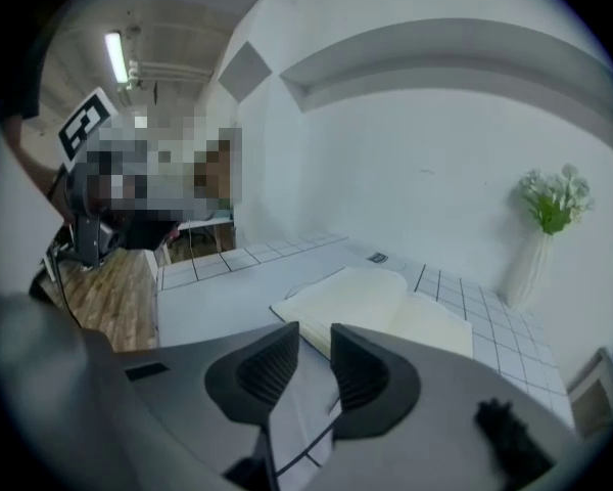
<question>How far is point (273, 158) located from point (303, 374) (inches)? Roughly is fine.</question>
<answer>Somewhere around 28 inches.</answer>
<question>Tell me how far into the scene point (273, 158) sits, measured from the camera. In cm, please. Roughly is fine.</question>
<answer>62 centimetres from the camera.</answer>
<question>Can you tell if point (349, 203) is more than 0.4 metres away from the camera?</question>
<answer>Yes.</answer>
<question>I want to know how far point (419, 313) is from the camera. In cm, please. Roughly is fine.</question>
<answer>21 centimetres.</answer>
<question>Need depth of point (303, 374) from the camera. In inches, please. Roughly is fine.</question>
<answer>5 inches from the camera.</answer>
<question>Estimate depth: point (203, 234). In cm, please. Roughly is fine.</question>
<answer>Its depth is about 259 centimetres.</answer>
